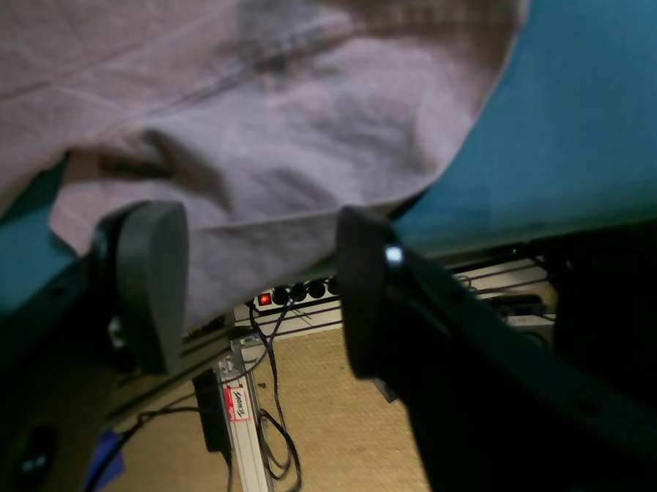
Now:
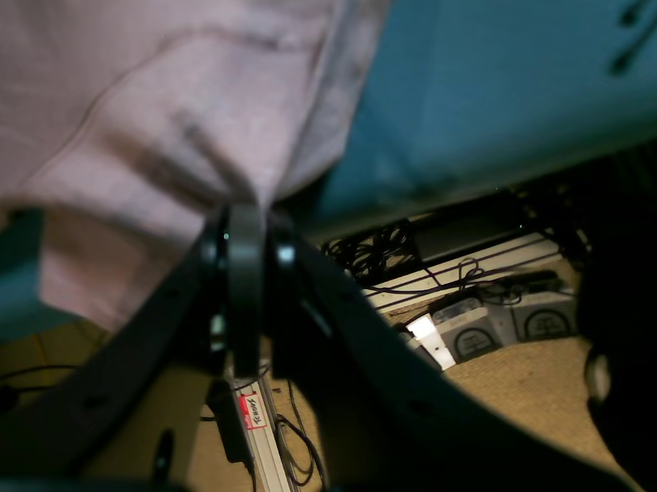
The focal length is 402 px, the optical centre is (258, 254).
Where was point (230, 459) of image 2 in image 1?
[209, 448]
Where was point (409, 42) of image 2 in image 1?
[510, 99]
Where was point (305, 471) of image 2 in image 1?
[281, 465]
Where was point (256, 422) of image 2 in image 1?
[240, 415]
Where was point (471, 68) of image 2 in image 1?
[564, 131]
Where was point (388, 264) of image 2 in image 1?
hidden
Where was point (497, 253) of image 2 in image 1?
[489, 274]
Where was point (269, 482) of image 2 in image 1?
[247, 473]
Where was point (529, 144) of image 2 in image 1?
[607, 206]
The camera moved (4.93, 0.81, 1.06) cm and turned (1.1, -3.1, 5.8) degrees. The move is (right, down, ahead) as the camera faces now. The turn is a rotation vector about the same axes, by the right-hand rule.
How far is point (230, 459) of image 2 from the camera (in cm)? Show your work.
Same point in image 1: (209, 448)
Lens distortion: small
With the camera's turn undone = (209, 448) rotated by (-1.1, 3.1, -5.8) degrees = (251, 460)
Disparity in x = 251 − 230 = 21 px
Pixels from centre = 251 − 258 = -7 px
Depth = (focal length × move right − pixels from centre × move ahead) / disparity = (402 × 4.93 − (-7) × 1.06) / 21 = (1981.86 − (-7.42)) / 21 = 1989.28 / 21 = 94.7 cm
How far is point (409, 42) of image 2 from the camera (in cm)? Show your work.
Same point in image 1: (510, 99)
Lens distortion: small
With the camera's turn undone = (510, 99) rotated by (-1.1, 3.1, -5.8) degrees = (522, 76)
Disparity in x = 522 − 409 = 113 px
Pixels from centre = 522 − 258 = 264 px
Depth = (focal length × move right − pixels from centre × move ahead) / disparity = (402 × 4.93 − 264 × 1.06) / 113 = (1981.86 − 279.84) / 113 = 1702.02 / 113 = 15.1 cm
